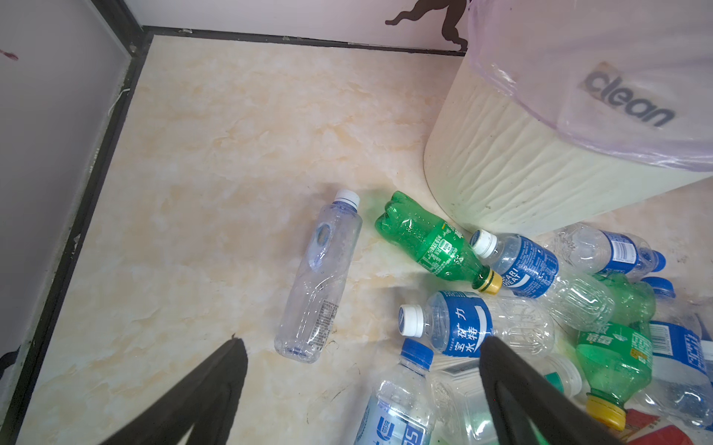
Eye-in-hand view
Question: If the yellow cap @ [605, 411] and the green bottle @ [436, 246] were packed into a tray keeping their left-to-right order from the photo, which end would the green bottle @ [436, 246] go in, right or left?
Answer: left

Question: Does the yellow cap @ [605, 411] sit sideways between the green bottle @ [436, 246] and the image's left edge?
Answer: no

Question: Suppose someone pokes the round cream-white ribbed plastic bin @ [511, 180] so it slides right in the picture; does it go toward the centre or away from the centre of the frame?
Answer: away from the centre

